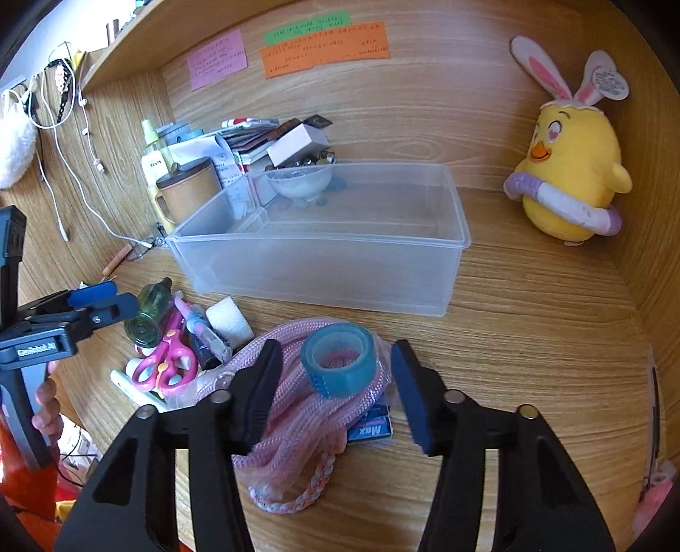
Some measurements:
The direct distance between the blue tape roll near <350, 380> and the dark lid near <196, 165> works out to 12.8 inches.
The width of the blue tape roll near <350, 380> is 1.4 inches.
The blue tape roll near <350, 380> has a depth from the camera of 4.7 inches.
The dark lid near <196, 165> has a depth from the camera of 11.4 inches.
